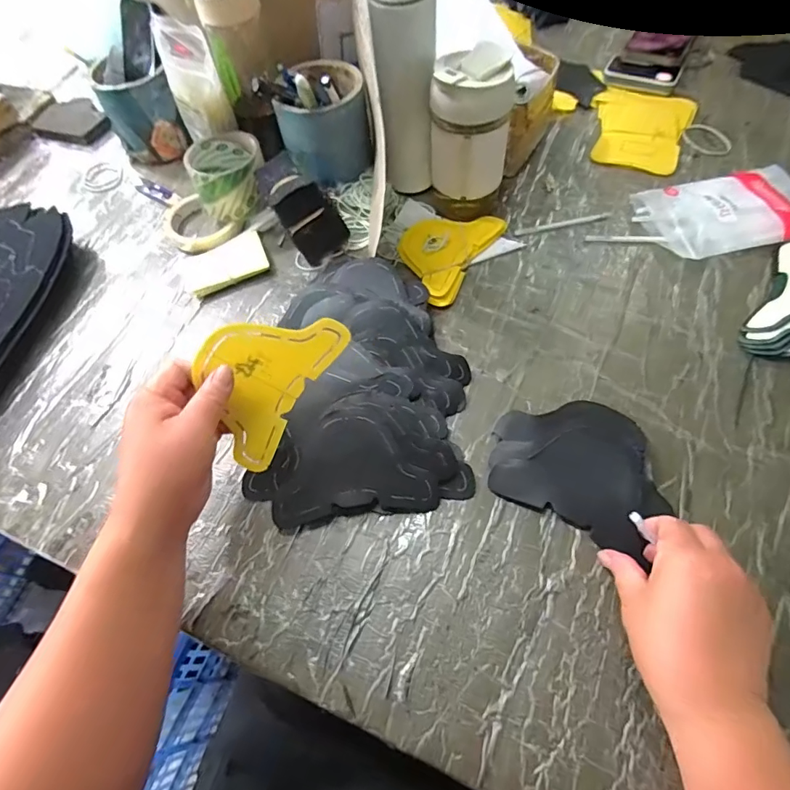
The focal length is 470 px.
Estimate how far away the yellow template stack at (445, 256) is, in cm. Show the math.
Endpoints: (402, 234), (504, 233)
Real span ≈ 11.5 cm
Span in pixels = √((504 - 402)² + (234 - 233)²) = 102 px
Distance from the camera = focal length × real span / span in pixels = 470 × 11.5 / 102 = 53.0 cm
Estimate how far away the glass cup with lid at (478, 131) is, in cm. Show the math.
Endpoints: (474, 46), (472, 219)
Real span ≈ 18.5 cm
Span in pixels = √((474 - 472)² + (219 - 46)²) = 173 px
Distance from the camera = focal length × real span / span in pixels = 470 × 18.5 / 173 = 50.3 cm
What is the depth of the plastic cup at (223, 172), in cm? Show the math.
Endpoints: (223, 133), (223, 225)
Real span ≈ 11.1 cm
Span in pixels = 225 - 133 = 92 px
Distance from the camera = focal length × real span / span in pixels = 470 × 11.1 / 92 = 56.7 cm
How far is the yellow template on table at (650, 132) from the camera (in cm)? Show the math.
Endpoints: (593, 101), (695, 116)
Real span ≈ 13.4 cm
Span in pixels = √((695 - 593)² + (116 - 101)²) = 103 px
Distance from the camera = focal length × real span / span in pixels = 470 × 13.4 / 103 = 61.1 cm
